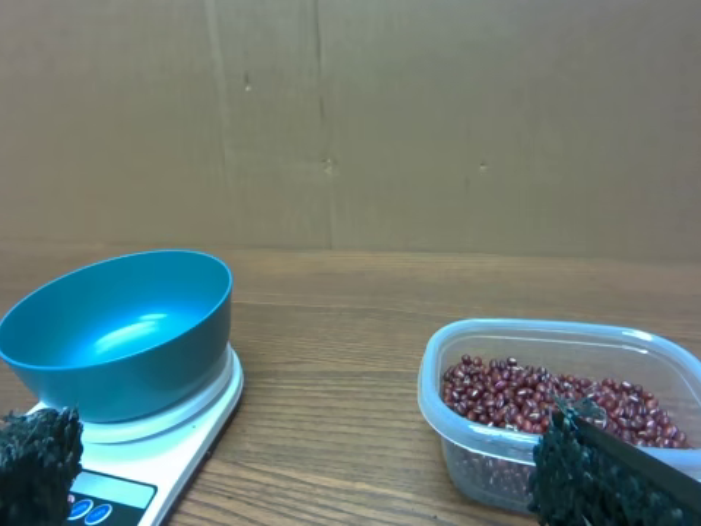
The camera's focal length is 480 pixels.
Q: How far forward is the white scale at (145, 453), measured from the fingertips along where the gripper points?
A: Looks like 6.4 inches.
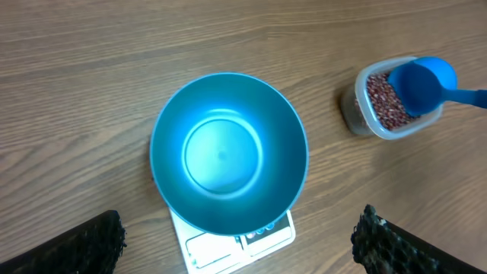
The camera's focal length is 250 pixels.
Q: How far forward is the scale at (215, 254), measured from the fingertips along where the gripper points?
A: Looks like 5.7 inches.
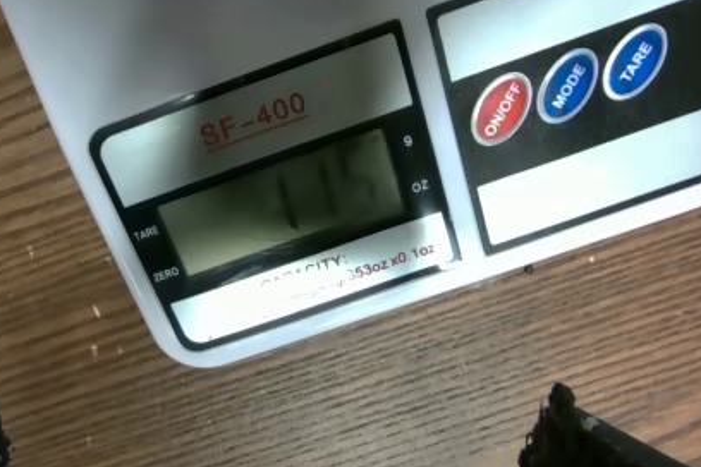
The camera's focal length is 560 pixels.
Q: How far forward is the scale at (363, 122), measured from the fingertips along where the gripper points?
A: Looks like 1.7 inches.
